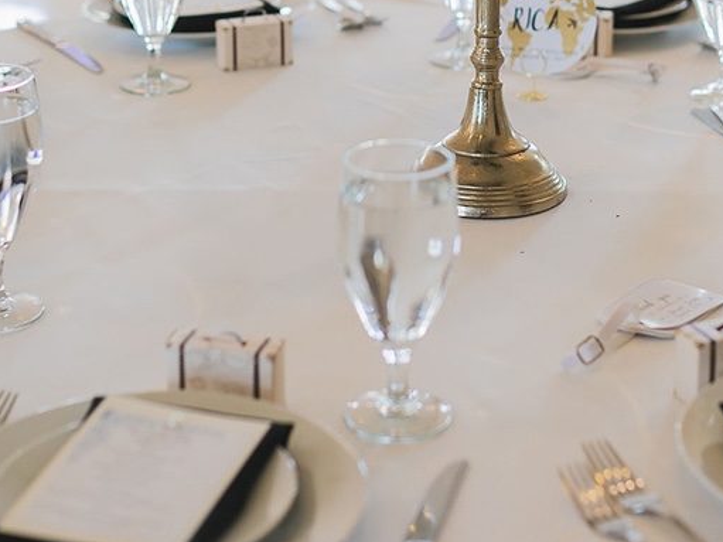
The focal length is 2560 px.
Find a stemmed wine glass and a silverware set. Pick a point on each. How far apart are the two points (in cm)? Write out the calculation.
Stemmed wine glass: at (396, 272), depth: about 152.9 cm
Silverware set: at (638, 503), depth: about 152.8 cm
Gap across the image: about 19.9 cm
Depth gap = 152.9 - 152.8 = 0.1 cm
Distance = sqrt(gap across the image^2 + depth gap^2) = sqrt(19.9^2 + 0.1^2) = 19.9 cm
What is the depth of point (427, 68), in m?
2.399
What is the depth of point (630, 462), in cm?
158.8
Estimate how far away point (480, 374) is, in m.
1.696
